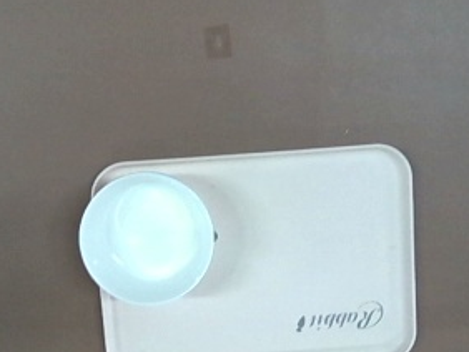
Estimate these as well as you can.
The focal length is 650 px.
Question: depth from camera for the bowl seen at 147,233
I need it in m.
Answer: The depth is 0.610 m.

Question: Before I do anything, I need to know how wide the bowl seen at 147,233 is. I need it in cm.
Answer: Something like 12.0 cm.

